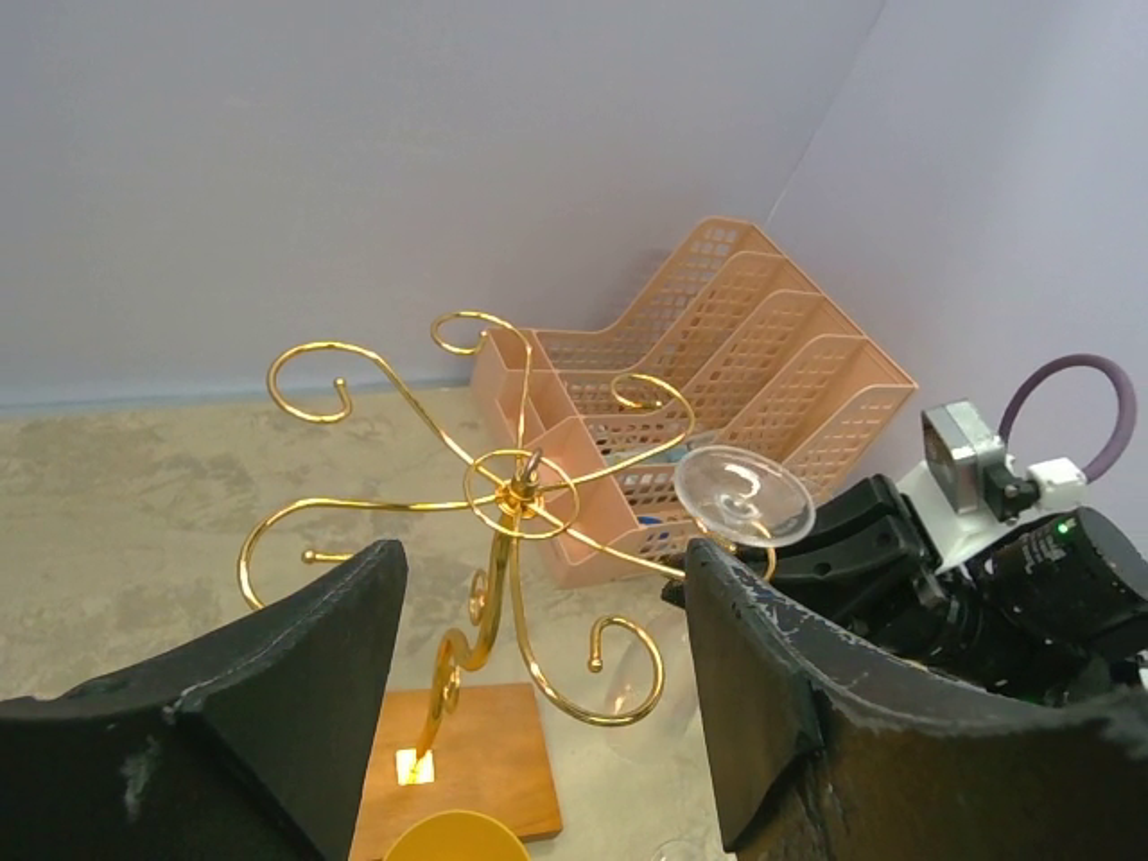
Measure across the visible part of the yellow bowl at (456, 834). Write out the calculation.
Physical span ~ 5.9 cm
Edge pixels: (400, 835), (515, 835)
Apparent span = 515 - 400 = 115 px
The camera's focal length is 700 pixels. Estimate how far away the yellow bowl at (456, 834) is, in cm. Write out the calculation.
Depth = focal length * physical span / apparent span = 700 * 5.9 / 115 = 35.9 cm
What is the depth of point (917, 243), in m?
0.830
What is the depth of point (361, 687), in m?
0.116
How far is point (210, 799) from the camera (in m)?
0.067
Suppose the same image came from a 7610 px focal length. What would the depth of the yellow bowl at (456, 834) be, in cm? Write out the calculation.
Depth = focal length * physical span / apparent span = 7610 * 5.9 / 115 = 390.4 cm
